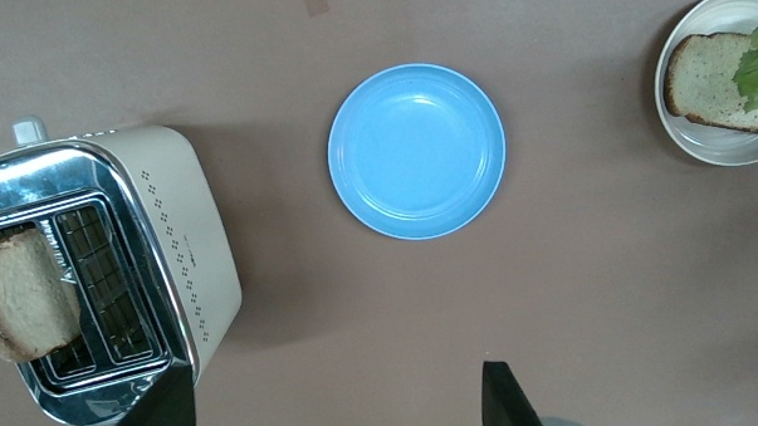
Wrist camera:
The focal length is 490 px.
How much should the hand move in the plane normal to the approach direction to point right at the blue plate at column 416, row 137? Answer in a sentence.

Move 60 millimetres to the right and 87 millimetres up.

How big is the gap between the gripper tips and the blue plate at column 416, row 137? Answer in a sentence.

I'd put it at 416 millimetres.

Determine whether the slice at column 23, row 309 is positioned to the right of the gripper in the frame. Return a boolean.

false

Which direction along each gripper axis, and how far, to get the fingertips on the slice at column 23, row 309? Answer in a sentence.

The fingertips will meet the slice at column 23, row 309 after a gripper-frame move of 264 millimetres to the left, 50 millimetres down and 210 millimetres forward.

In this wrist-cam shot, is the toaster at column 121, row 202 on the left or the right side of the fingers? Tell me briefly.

Left, that's it.

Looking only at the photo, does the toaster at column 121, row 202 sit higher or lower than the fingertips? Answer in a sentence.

In the photo, the toaster at column 121, row 202 appears higher than the fingertips.

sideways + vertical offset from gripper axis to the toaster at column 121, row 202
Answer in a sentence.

To line the gripper up with the toaster at column 121, row 202 in its own frame, it should move 191 millimetres to the left and 32 millimetres up.

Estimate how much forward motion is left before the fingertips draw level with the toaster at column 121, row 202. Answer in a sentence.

It's 228 millimetres.

